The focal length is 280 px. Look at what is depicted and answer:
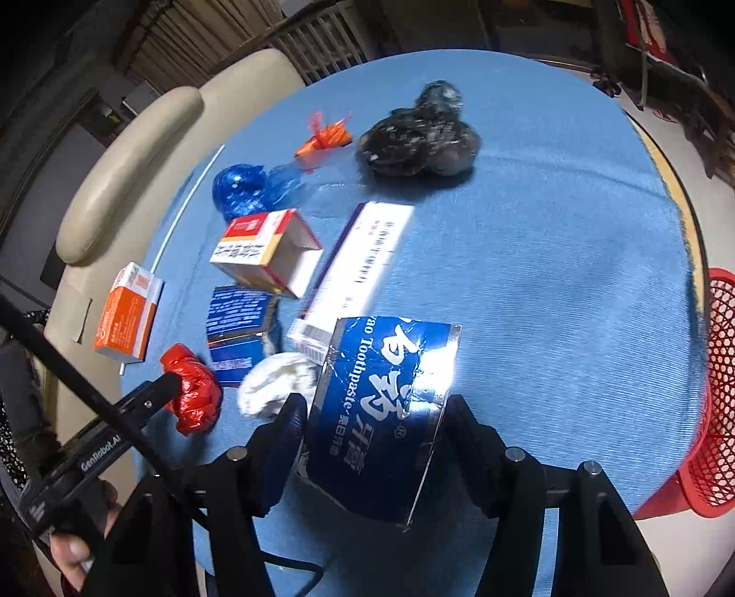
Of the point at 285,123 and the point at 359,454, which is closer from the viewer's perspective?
the point at 359,454

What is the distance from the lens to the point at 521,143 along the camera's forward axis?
18.5 centimetres

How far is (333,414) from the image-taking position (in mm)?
114

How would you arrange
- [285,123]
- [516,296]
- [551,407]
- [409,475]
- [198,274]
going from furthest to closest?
[285,123]
[198,274]
[516,296]
[551,407]
[409,475]

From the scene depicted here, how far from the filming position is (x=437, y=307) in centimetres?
16.3

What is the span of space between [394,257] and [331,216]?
82 millimetres

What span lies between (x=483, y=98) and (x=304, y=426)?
14.25 inches

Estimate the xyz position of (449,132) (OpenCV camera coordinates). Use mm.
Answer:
(53, -131, 155)

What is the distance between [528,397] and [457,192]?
152mm

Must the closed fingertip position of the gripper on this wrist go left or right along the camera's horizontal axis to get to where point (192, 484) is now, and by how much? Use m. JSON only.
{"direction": "left", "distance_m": 0.056}

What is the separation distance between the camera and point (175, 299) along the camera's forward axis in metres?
0.304

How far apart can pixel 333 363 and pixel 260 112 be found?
846 millimetres

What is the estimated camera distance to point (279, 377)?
0.491 ft

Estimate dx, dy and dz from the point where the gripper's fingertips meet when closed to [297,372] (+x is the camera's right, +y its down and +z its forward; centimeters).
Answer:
(-4.2, -0.9, 2.3)

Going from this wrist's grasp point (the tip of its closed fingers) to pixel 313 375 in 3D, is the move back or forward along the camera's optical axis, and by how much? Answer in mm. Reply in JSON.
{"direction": "forward", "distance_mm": 24}

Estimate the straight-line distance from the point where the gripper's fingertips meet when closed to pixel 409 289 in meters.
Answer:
0.077

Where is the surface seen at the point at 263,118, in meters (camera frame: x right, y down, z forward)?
(-0.244, -0.465, 0.483)

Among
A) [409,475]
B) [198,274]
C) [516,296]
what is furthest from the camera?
[198,274]

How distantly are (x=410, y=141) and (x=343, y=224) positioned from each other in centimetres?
8.8

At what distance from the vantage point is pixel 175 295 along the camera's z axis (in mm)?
306

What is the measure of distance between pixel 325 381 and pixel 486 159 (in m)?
0.212

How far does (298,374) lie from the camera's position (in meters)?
0.152

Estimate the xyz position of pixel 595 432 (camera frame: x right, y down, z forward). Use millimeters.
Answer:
(114, 56, 102)

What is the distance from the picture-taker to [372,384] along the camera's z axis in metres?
0.113

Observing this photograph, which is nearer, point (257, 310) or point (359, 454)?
point (359, 454)

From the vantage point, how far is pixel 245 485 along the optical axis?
0.217ft

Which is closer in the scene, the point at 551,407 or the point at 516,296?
the point at 551,407
